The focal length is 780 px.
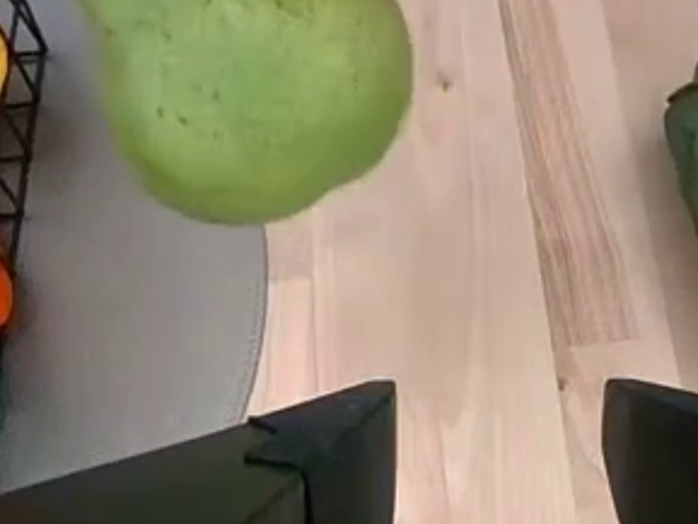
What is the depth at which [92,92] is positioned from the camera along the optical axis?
1.297ft

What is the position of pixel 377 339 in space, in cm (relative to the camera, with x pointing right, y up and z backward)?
(1.3, -3.2, -32.0)

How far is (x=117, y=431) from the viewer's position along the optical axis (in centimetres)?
31.9

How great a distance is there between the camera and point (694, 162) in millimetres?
297

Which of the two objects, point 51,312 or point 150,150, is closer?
point 150,150

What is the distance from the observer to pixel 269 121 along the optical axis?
178 millimetres

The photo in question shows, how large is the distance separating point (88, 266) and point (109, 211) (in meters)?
0.028

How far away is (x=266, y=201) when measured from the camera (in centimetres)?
18.9

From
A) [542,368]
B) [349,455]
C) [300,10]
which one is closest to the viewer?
[349,455]

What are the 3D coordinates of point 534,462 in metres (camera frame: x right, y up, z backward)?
(0.071, -0.076, -0.288)

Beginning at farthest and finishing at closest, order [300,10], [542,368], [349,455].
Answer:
1. [542,368]
2. [300,10]
3. [349,455]

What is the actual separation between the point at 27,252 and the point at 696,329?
289 mm

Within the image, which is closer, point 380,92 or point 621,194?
point 380,92

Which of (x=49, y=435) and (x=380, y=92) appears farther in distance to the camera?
(x=49, y=435)

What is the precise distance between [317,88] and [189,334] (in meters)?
0.180

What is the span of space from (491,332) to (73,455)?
0.174m

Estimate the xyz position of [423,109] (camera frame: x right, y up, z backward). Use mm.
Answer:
(35, 70, -364)

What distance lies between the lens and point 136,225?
358 mm

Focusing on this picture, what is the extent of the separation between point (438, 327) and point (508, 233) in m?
0.052

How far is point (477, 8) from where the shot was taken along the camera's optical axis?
385 millimetres

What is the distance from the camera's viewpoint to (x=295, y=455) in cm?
6.7

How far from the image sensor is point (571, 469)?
11.22 inches

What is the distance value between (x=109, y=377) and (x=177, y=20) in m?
0.193
